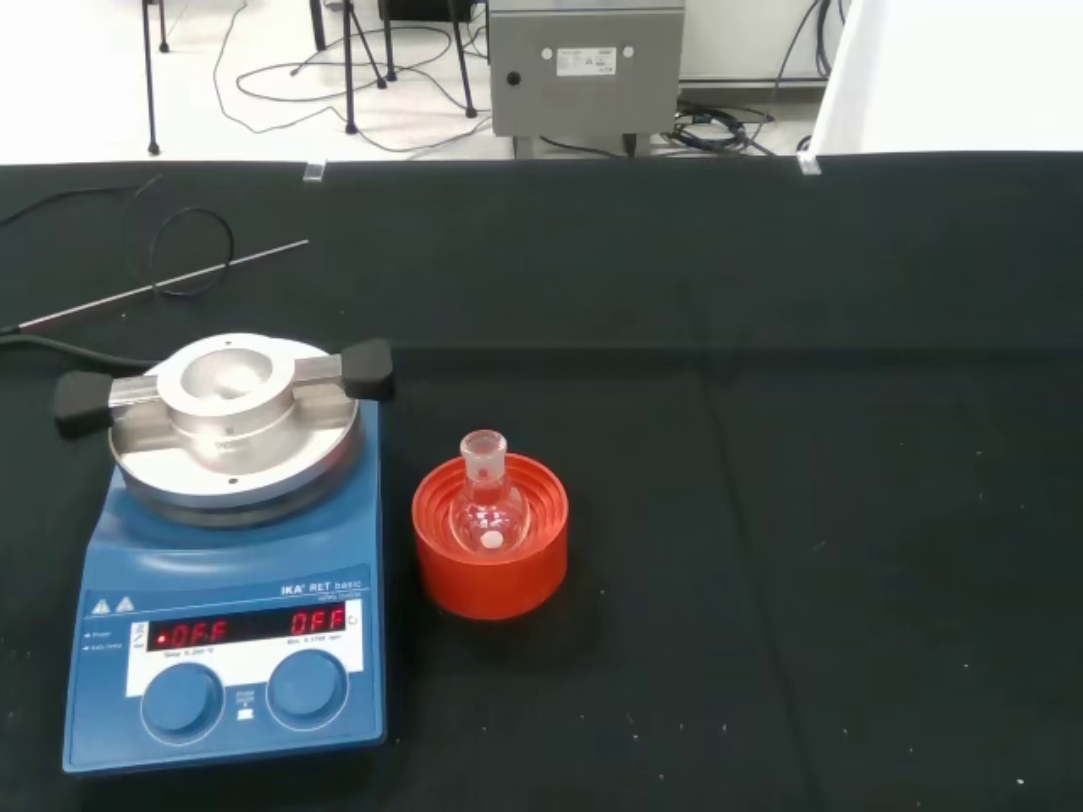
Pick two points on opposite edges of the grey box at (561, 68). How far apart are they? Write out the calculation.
Physical span ≈ 42.0 cm
Edge pixels: (491, 68), (679, 68)
Apparent span = 679 − 491 = 188 px
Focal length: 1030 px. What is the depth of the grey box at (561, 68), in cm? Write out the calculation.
Distance from the camera = focal length × physical span / apparent span = 1030 × 42.0 / 188 = 230.1 cm
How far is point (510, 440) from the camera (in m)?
0.73
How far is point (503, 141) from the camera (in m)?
2.61
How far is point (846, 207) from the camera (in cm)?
99.2
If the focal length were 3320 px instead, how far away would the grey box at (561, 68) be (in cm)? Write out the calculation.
Distance from the camera = focal length × physical span / apparent span = 3320 × 42.0 / 188 = 741.7 cm
